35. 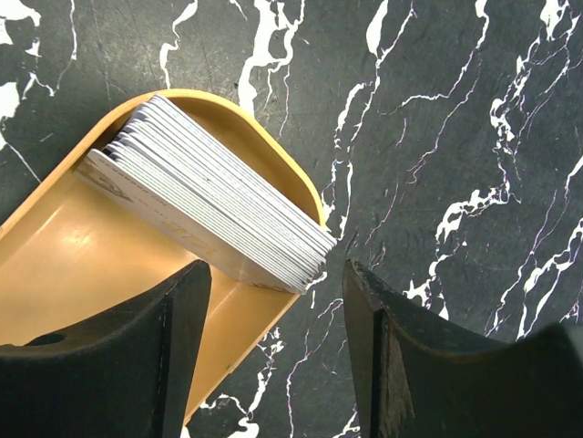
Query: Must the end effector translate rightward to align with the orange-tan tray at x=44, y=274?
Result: No.
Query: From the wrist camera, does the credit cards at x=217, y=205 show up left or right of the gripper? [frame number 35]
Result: Left.
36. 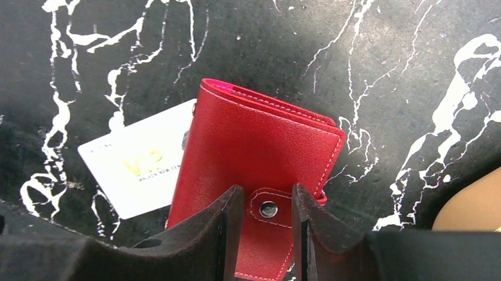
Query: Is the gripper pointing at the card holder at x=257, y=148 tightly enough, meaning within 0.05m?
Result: Yes.
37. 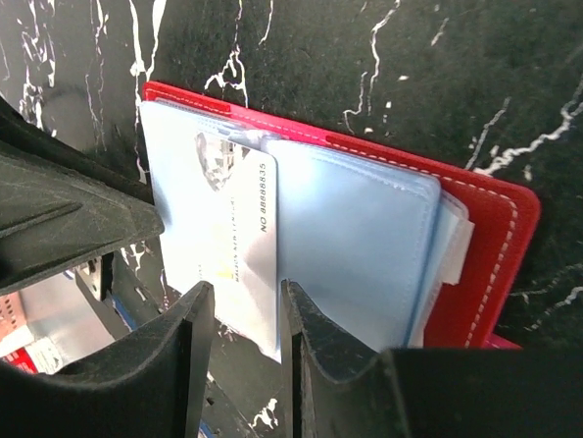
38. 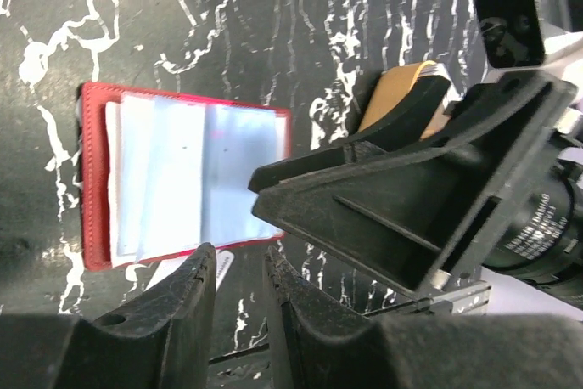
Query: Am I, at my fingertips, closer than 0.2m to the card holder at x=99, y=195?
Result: Yes.
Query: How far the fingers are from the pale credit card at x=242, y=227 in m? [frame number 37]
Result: 0.024m.
